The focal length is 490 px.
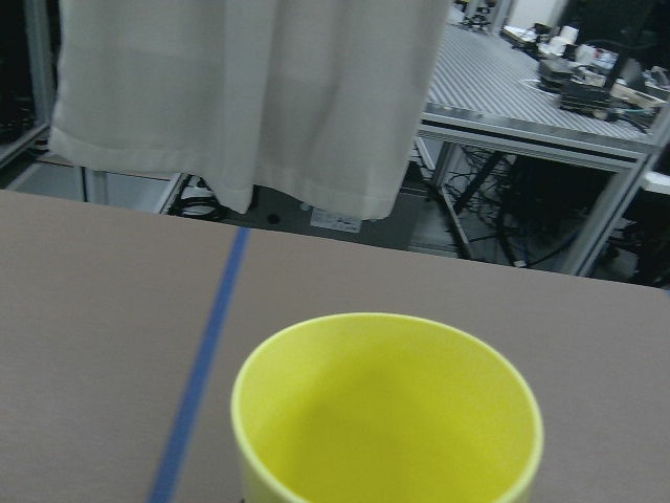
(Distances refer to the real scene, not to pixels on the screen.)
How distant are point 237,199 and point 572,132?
69.6 cm

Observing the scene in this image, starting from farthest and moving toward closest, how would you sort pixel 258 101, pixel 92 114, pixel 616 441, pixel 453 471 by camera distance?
pixel 92 114 → pixel 258 101 → pixel 616 441 → pixel 453 471

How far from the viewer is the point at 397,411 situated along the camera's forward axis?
0.158 m

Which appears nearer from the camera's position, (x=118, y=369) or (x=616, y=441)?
(x=118, y=369)

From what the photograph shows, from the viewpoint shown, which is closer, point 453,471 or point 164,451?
point 453,471

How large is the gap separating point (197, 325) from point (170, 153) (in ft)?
2.515

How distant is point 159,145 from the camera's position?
3.214 ft

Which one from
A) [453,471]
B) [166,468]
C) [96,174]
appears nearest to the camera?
[453,471]

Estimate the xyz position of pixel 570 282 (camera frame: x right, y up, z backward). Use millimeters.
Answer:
(210, -26, -435)

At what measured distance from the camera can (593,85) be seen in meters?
1.153

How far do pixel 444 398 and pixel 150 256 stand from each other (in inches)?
10.74

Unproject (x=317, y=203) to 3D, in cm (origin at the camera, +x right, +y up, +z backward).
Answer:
(-3.6, 10.4, -101.5)

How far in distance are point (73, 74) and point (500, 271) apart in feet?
2.683

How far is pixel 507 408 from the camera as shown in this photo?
0.127 metres

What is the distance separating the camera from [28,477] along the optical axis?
0.710 ft

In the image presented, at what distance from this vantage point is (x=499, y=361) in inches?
5.25

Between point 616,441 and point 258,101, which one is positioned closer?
point 616,441

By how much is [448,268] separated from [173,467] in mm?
270

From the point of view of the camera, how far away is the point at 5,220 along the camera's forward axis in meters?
0.361

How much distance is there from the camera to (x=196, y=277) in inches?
13.74

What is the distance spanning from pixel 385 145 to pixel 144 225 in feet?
2.065

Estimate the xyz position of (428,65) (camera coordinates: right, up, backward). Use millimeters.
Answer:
(165, 332, -858)

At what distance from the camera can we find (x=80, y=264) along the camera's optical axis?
337 mm
